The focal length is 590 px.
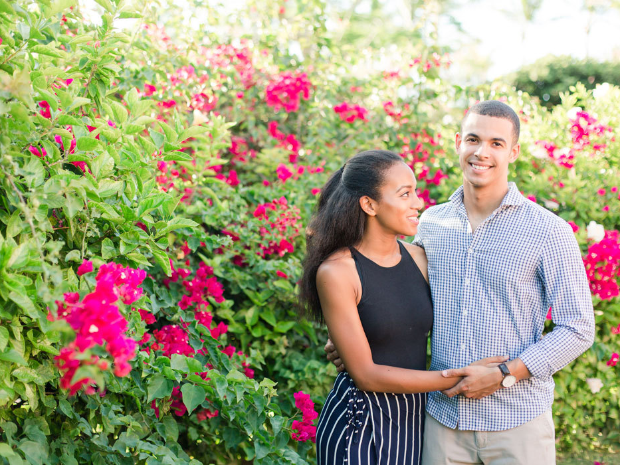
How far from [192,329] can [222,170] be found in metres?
2.23

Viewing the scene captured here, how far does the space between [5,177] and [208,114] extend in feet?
11.1

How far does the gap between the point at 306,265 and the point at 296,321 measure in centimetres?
96

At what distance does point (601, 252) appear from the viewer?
132 inches

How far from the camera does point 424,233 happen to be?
8.27 feet

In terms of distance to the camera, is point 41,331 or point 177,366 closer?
point 41,331

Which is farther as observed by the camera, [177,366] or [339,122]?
[339,122]

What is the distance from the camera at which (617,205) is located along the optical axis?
12.5ft

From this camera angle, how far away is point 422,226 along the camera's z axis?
2565 mm

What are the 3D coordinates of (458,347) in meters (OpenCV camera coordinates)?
(0.55, 0.43, 2.18)

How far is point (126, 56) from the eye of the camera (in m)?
3.04

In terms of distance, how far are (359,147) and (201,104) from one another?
1.27 metres

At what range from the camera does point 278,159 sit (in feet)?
13.9

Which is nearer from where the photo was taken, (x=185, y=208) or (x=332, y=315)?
(x=332, y=315)

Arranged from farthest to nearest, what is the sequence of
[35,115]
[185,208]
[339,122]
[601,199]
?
[339,122] > [601,199] > [185,208] > [35,115]

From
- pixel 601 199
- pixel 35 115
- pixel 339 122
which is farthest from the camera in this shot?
pixel 339 122

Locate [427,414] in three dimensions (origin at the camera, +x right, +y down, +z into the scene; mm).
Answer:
(449, 693, 2239)

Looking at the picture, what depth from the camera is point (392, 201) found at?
87.4 inches

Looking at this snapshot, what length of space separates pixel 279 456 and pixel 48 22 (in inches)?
68.2

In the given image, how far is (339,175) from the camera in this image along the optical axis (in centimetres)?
241

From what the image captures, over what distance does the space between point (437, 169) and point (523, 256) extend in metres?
2.41

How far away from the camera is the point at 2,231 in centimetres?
156

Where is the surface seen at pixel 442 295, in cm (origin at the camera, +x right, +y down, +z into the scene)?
(51, 24, 228)
